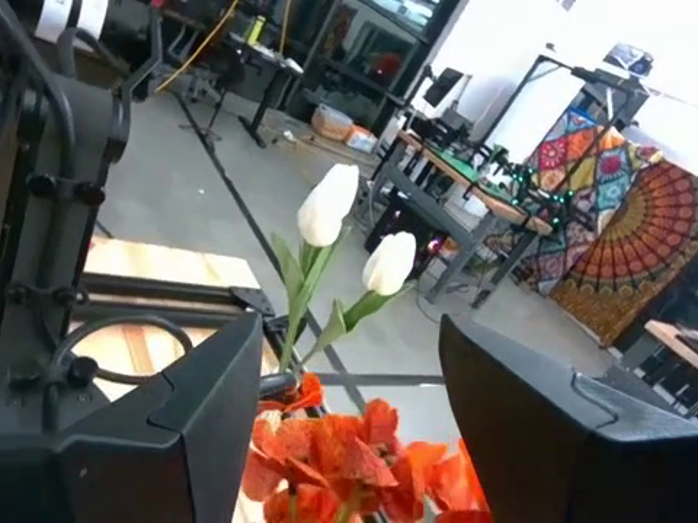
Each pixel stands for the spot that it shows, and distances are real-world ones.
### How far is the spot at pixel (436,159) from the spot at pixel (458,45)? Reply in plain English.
About 2.11 meters.

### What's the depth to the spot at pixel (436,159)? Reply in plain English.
That's 3.47 meters.

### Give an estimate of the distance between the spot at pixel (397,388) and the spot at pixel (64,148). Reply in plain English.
I get 2.22 meters.

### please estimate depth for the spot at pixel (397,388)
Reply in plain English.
Its depth is about 2.30 meters.

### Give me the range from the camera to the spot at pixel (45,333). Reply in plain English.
The depth is 0.25 meters.

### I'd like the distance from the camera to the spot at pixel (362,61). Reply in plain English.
5.04 meters or so.

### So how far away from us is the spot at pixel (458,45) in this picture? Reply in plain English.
Looks like 4.89 meters.

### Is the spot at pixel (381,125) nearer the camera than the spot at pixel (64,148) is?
Nope

